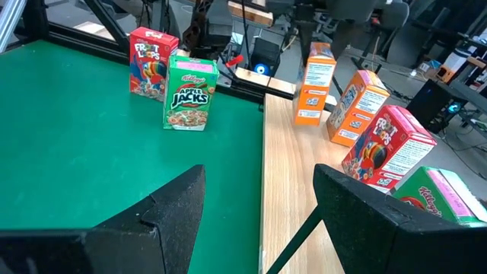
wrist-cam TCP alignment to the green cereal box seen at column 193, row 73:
left by 8.3 centimeters, then up by 1.2 centimeters
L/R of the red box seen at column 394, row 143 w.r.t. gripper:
right
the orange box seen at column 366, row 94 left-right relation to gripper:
right
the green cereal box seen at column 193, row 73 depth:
37.6 centimeters
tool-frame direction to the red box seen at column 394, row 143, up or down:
down
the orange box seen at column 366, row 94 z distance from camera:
40.1 centimeters
